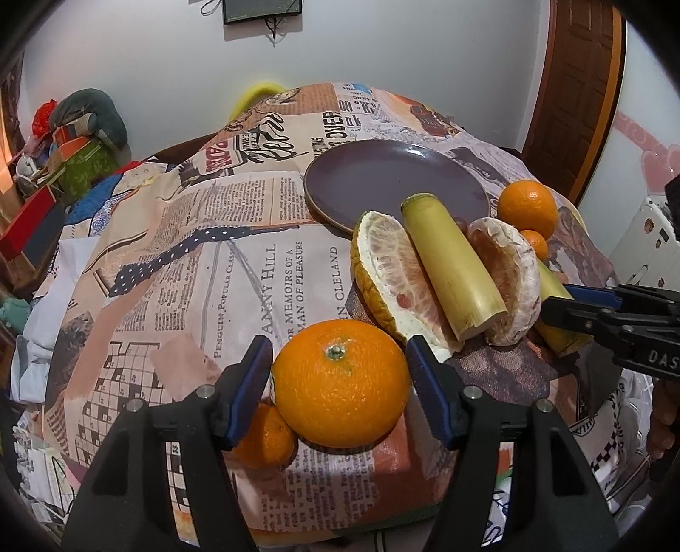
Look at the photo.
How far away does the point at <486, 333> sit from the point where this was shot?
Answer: 14.2 cm
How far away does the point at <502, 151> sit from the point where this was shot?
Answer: 39.3 cm
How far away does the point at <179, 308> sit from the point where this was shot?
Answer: 15.6 cm
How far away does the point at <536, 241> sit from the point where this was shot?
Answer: 18.0 cm
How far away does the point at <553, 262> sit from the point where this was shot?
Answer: 19.5 cm
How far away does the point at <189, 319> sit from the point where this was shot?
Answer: 15.2 cm
